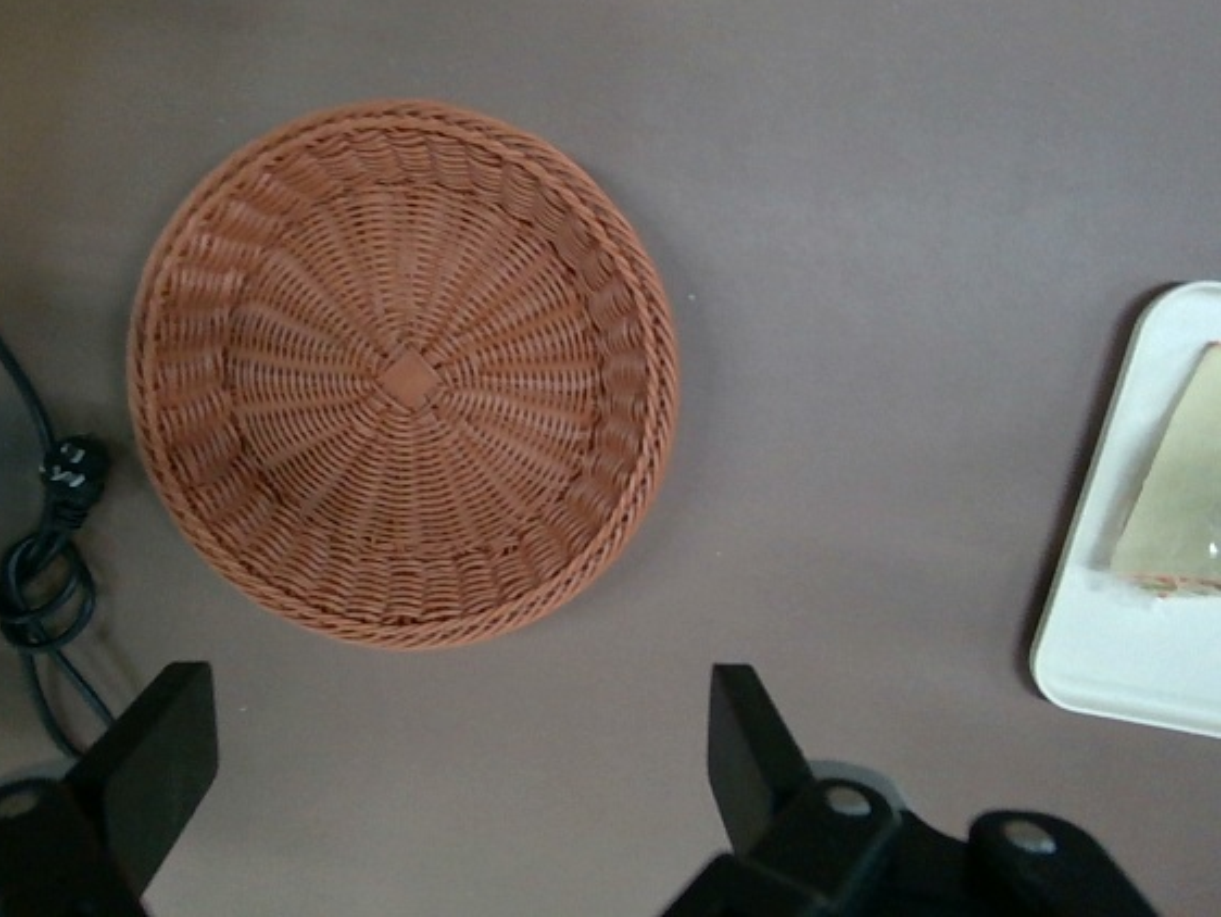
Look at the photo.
Input: To push the sandwich off the nearer of the photo's left and right edges, which side of it do I poke, left or right?
Output: left
Input: If only the right half of the picture were blacked out, would the tray near <1135, 648> be mostly blacked out too?
Output: yes
